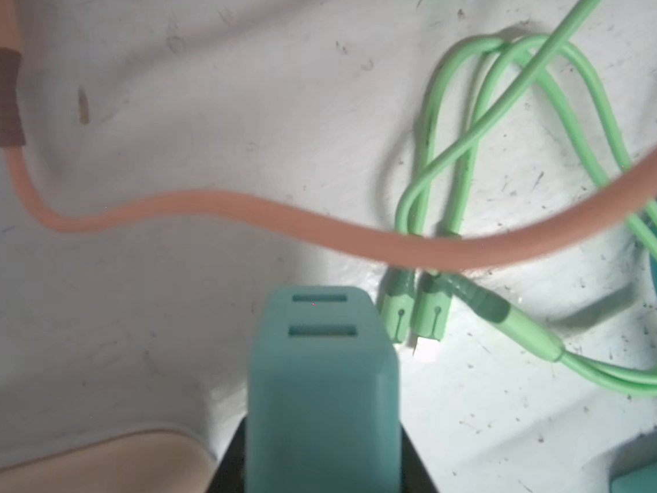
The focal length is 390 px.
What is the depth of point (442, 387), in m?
0.129
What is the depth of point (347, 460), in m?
0.062
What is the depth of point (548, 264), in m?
0.128
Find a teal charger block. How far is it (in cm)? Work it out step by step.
Location: (321, 481)
Edges: (246, 426), (400, 426)
Span in the image = 400 - 246 = 154 px
Real span ≈ 2.5 cm
Depth = focal length · real span / span in the image = 390 · 2.5 / 154 = 6.3 cm
